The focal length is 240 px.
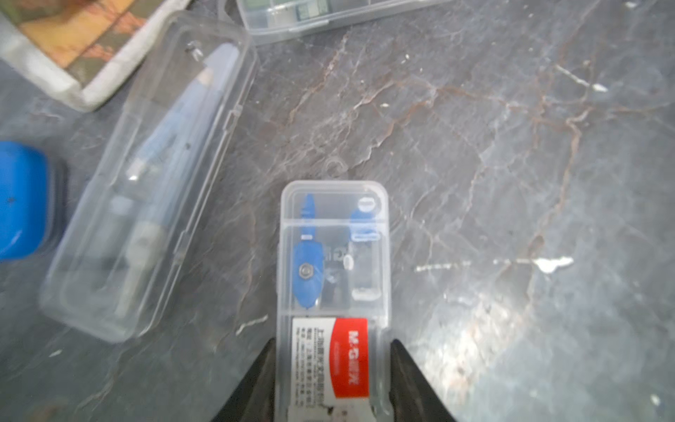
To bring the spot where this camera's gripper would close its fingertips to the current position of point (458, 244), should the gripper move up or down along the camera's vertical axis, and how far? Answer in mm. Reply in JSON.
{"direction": "up", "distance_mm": 37}

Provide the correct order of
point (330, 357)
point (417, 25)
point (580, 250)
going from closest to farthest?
point (330, 357) → point (580, 250) → point (417, 25)

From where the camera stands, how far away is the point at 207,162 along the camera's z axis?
115 mm

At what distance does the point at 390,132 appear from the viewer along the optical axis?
0.12 m

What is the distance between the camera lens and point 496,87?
11.7 centimetres

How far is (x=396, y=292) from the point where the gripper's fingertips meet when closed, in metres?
0.03

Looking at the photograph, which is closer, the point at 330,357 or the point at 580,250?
the point at 330,357

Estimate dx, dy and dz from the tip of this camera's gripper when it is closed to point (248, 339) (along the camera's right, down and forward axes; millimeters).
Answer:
(-39, 2, 9)

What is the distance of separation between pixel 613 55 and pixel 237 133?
0.19m

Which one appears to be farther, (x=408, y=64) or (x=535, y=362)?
(x=408, y=64)

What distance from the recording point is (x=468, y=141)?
113 millimetres

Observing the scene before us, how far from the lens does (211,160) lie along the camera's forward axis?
11.7 centimetres

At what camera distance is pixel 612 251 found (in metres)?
0.10

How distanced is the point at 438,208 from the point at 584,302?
70 mm

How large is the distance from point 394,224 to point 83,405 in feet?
0.52

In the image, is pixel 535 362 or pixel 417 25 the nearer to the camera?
pixel 535 362

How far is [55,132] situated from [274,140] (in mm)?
118

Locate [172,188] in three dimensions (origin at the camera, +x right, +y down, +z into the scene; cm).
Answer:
(-7.4, -1.0, 10.6)

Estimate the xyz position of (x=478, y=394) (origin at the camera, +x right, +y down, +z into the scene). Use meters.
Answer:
(0.059, 0.070, 0.097)

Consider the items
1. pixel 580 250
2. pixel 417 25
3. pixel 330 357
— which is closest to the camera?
pixel 330 357

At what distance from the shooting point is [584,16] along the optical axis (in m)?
0.12

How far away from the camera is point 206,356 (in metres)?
0.10

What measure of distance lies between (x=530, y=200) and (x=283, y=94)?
5.04 inches

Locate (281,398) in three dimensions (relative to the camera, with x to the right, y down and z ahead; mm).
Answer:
(-19, 59, 80)

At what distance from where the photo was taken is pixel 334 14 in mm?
117

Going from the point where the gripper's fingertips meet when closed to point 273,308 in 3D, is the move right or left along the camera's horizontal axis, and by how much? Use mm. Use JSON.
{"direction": "left", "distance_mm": 28}

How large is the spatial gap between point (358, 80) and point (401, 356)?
11.7 cm
